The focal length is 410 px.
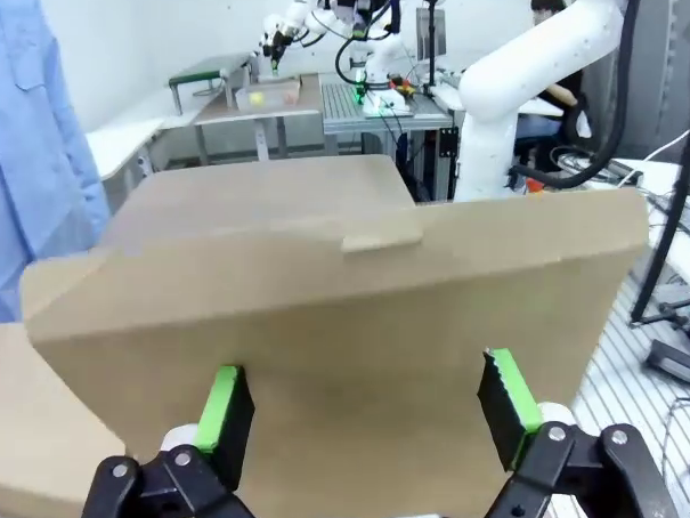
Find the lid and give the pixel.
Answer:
[345,324]

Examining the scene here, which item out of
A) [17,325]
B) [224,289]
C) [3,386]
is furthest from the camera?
[17,325]

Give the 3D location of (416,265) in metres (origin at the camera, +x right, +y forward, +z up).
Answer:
(0.021, 0.118, -0.002)

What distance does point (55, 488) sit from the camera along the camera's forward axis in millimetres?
212

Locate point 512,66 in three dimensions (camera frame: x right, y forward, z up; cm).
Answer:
(28.3, 60.8, 32.5)

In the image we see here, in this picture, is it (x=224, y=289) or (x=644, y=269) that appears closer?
(x=224, y=289)

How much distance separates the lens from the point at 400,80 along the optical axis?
7.027ft

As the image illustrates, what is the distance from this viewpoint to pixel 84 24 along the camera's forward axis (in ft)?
6.699

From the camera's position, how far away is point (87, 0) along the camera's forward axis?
6.551 feet

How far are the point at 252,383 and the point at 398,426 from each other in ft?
0.193

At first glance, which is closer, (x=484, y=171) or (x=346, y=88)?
(x=484, y=171)

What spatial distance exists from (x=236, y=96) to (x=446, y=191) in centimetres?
111.0

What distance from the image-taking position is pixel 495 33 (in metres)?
2.867

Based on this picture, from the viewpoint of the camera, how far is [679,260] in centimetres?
65.4

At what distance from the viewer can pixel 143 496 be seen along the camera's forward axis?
0.080 metres

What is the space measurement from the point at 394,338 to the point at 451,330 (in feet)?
0.060

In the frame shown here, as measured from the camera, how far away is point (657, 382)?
529 millimetres

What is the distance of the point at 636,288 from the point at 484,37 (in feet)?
9.475
